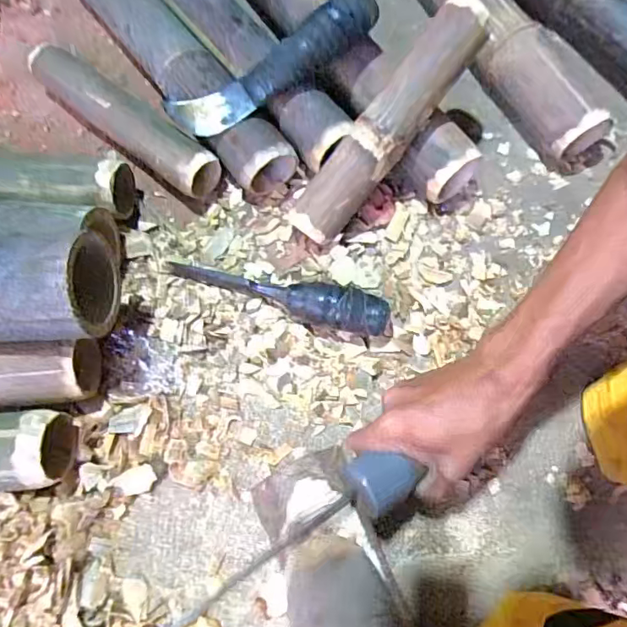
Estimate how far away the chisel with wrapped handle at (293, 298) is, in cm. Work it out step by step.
Endpoints: (167, 266), (390, 320)
Physical size ≈ 20.3 cm
Size in pixels = sqrt((390 - 167)^2 + (320 - 266)^2) = 229 px
Focal length ≈ 510 px
Depth = focal length * physical size / size in pixels = 510 * 20.3 / 229 = 45.2 cm
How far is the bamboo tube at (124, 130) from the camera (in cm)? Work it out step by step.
Endpoints: (29, 52), (217, 186)
Physical size ≈ 22.9 cm
Size in pixels = sqrt((217 - 29)^2 + (186 - 52)^2) = 231 px
Depth = focal length * physical size / size in pixels = 510 * 22.9 / 231 = 50.6 cm
